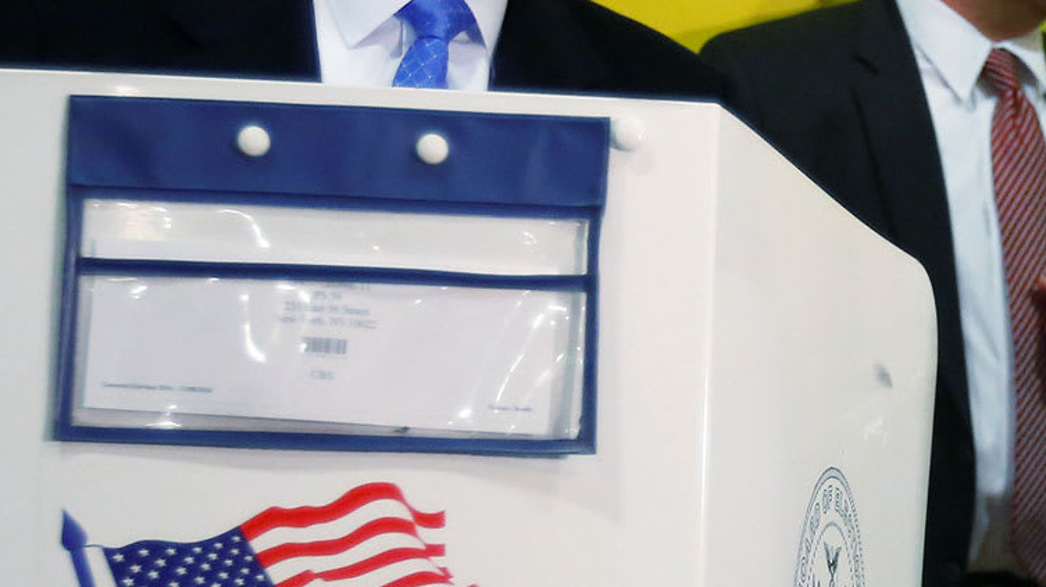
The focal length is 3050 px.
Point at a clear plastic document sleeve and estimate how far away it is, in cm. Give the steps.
Position in the image: (329, 278)
Opposite edges: (68, 267), (596, 283)
Size in pixels = sqrt((596 - 68)^2 + (283 - 267)^2) = 528 px
Actual size: about 27.0 cm
Distance = focal length * actual size / size in pixels = 3050 * 27.0 / 528 = 156.0 cm
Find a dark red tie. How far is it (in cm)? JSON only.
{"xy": [1030, 344], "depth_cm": 283.5}
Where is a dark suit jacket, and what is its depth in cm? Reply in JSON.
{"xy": [271, 17], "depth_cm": 209.1}
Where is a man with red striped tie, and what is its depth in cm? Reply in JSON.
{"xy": [1005, 419], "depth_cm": 283.4}
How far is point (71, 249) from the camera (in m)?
1.55
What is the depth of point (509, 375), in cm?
155.9
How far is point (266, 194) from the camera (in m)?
1.56
